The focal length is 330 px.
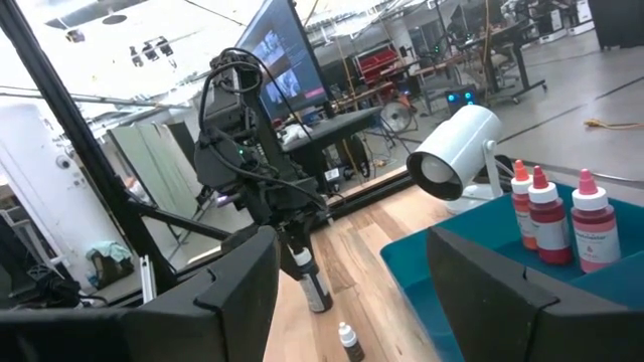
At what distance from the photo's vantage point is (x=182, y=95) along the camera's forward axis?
4272mm

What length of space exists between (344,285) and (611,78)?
466.6cm

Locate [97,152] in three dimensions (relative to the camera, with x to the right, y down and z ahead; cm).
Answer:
(-48.0, -6.4, 68.3)

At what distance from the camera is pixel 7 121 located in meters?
3.497

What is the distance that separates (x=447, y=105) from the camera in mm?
4639

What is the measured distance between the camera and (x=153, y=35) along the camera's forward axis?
13.236 feet

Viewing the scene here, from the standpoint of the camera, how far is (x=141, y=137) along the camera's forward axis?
13.498 ft

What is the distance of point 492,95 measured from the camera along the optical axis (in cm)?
444.8

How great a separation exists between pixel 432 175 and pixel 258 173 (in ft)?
0.990

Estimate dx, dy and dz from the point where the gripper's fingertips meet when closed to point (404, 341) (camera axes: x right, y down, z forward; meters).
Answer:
(0.083, 0.164, 0.261)

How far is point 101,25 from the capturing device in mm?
3851

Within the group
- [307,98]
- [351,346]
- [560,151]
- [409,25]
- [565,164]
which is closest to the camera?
[351,346]

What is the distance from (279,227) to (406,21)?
4828 millimetres

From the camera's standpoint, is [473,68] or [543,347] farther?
[473,68]

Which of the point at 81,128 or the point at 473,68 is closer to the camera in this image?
the point at 81,128

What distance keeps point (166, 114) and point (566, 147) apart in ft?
14.549

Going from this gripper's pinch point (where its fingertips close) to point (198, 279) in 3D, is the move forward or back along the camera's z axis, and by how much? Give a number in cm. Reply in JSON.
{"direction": "back", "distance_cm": 4.0}

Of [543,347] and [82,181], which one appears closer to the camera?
[543,347]

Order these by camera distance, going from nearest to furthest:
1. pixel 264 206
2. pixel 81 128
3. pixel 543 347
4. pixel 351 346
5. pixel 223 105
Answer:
pixel 543 347
pixel 351 346
pixel 264 206
pixel 223 105
pixel 81 128

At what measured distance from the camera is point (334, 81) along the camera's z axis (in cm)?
461.6

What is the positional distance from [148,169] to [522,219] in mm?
4436

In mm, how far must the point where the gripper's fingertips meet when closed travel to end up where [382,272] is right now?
433

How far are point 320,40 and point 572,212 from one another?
4604 mm

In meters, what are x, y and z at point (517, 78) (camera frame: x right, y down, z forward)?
(2.732, -1.453, 4.511)

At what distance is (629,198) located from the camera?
171.8 cm

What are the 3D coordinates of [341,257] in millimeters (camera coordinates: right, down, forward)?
(35, 141, 606)

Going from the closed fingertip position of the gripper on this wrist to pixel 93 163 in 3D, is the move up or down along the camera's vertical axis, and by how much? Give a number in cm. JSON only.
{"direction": "up", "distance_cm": 5.9}
